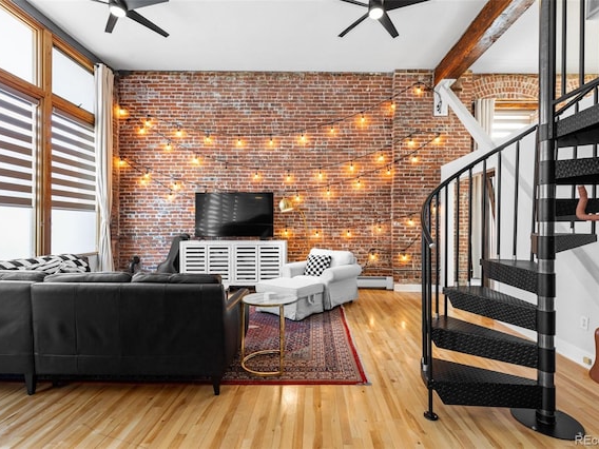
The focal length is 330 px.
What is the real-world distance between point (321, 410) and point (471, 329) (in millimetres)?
1142

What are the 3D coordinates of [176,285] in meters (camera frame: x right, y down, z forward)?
(-0.84, 0.41, 2.24)

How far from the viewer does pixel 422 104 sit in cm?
568

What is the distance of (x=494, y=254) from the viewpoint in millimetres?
5355

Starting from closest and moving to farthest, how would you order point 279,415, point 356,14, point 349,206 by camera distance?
1. point 279,415
2. point 356,14
3. point 349,206

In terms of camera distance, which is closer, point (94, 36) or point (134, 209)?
point (94, 36)

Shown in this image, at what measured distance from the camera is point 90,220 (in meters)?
5.46

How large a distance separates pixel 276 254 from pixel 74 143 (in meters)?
3.55

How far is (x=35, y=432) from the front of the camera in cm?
193

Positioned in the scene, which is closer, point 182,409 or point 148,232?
point 182,409

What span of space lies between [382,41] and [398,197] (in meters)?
2.47

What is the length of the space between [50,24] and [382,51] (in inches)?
184

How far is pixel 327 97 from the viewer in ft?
19.2

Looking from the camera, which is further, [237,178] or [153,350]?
[237,178]

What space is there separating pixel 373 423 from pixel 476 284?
5.00m

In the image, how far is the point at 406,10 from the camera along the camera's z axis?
405 cm

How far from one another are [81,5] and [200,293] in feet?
14.0

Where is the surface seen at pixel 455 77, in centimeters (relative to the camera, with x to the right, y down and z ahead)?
(254, -240, 527)

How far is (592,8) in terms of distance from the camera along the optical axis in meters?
3.61

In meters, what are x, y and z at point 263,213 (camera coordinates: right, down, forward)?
(-0.63, -0.19, 5.70)

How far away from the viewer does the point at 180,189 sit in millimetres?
5950

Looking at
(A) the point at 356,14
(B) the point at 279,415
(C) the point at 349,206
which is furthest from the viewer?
(C) the point at 349,206

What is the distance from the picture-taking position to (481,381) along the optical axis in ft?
6.52
